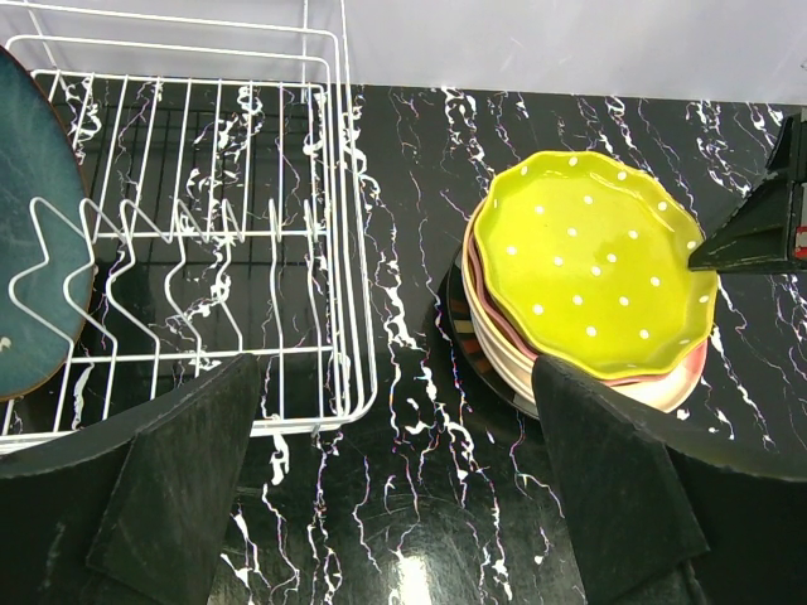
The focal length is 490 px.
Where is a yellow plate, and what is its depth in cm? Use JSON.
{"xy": [584, 242], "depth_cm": 38.9}
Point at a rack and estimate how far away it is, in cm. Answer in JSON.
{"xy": [220, 230], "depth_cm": 44.5}
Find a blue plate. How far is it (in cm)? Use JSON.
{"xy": [38, 160], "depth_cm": 33.7}
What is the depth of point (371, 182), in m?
0.502
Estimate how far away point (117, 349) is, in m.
0.381
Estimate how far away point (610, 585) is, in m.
0.096
